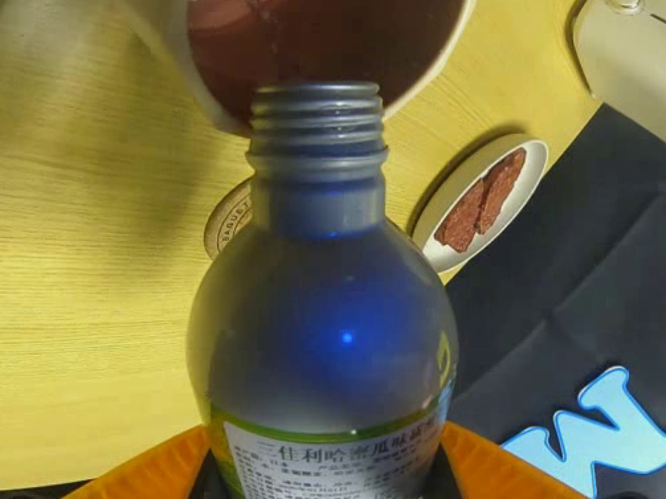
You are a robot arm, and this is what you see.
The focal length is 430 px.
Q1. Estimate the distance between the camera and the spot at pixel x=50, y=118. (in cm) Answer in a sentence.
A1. That's 16.4 cm.

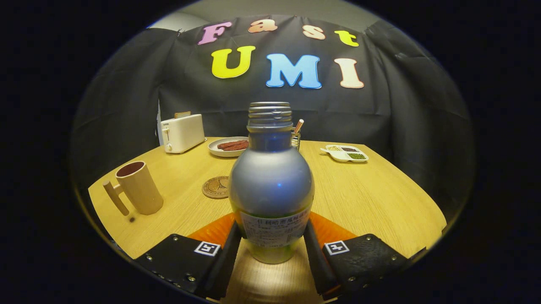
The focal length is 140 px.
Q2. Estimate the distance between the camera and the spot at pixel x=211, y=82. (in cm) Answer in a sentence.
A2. That's 73.1 cm.

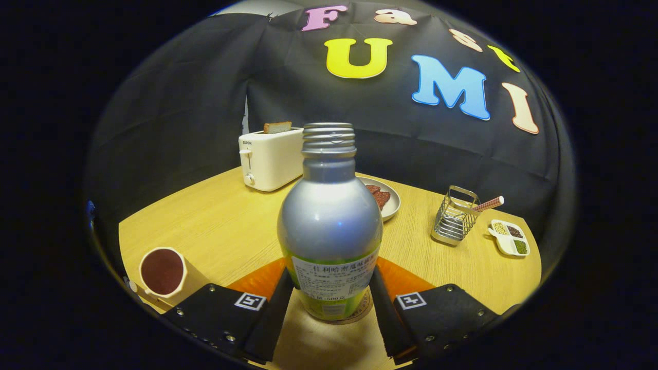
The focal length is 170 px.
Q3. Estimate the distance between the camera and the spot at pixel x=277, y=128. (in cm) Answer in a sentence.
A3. That's 43.9 cm.

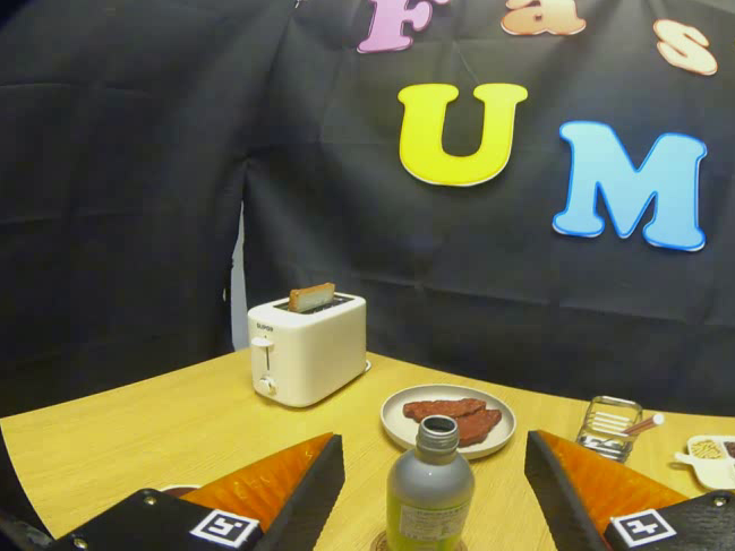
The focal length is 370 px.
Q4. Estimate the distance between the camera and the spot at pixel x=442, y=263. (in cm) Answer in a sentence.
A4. That's 81.9 cm.

